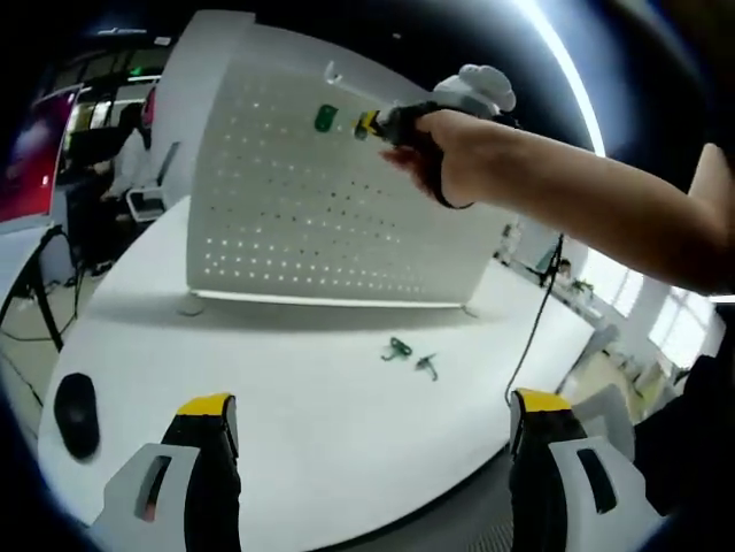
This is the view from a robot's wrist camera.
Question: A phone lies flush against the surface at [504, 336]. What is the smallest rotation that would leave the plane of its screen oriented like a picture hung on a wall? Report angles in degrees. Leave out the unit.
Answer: 90

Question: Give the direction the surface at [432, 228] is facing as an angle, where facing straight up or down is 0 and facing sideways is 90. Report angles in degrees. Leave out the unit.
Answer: 90

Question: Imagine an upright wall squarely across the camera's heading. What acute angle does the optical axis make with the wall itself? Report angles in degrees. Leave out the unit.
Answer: 68

